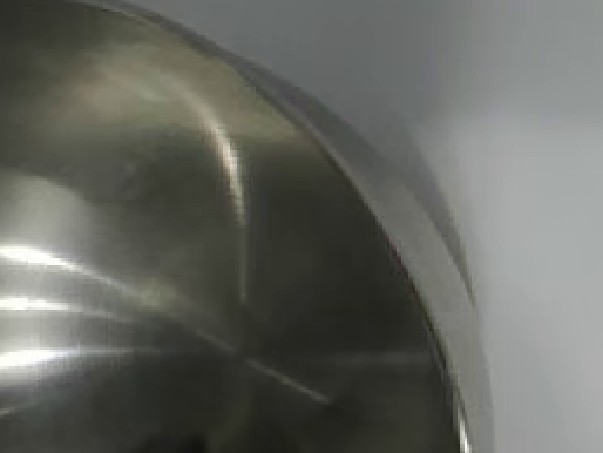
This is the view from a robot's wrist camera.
Prompt: Quick one: depth of point x=414, y=273? (in inches) Digits only.
Response: 8.9

Prompt: Quick one: depth of point x=449, y=31? (in inches) Digits only.
Response: 12.3

Prompt: Quick one: depth of point x=568, y=71? (in inches) Digits only.
Response: 11.8

Prompt: Quick one: depth of point x=477, y=411? (in inches) Digits only.
Response: 9.6

Prompt: Quick one: depth of point x=423, y=357? (in inches) Digits only.
Response: 12.6

Prompt: Quick one: depth of point x=407, y=78? (in inches) Digits only.
Response: 12.5

Prompt: Using depth, how far is point x=477, y=411 from point x=407, y=78? (in inches) Digits only.
Response: 4.2

